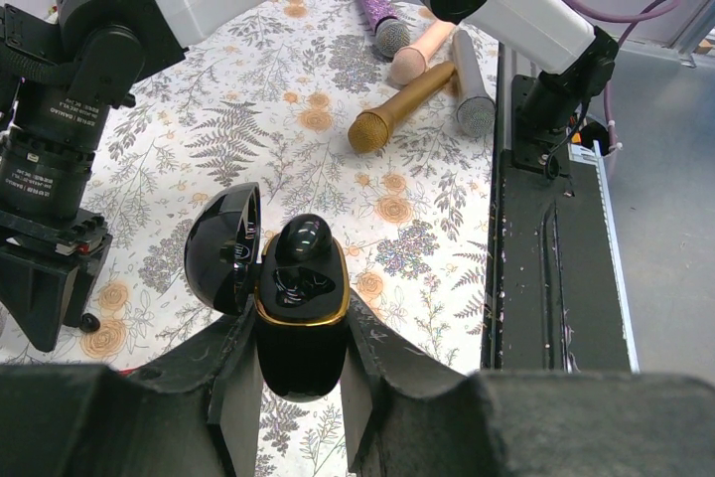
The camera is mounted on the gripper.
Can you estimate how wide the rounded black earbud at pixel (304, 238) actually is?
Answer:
Close to 16 mm.
